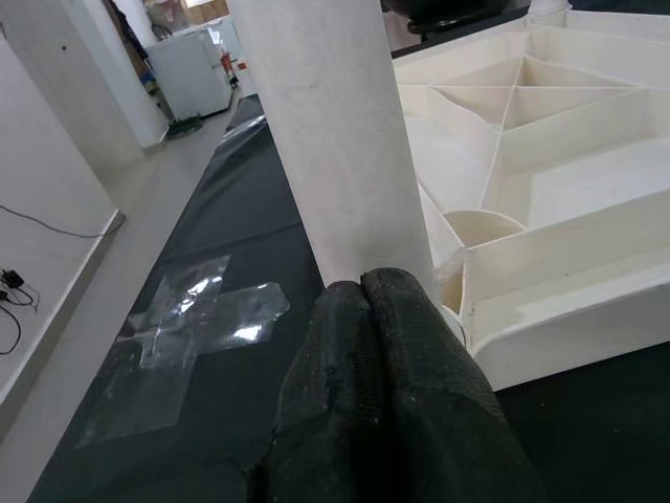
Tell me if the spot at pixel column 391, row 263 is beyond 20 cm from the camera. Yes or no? no
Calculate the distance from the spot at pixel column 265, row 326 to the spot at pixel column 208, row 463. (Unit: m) Somewhere around 0.084 m.
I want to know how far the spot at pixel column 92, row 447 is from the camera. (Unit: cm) Roughly 21.2 cm from the viewpoint.
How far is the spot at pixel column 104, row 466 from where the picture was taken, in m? 0.201 m or so.
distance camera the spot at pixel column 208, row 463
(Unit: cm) Somewhere near 18.6 cm.
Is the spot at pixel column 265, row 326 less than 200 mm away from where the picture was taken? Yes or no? no
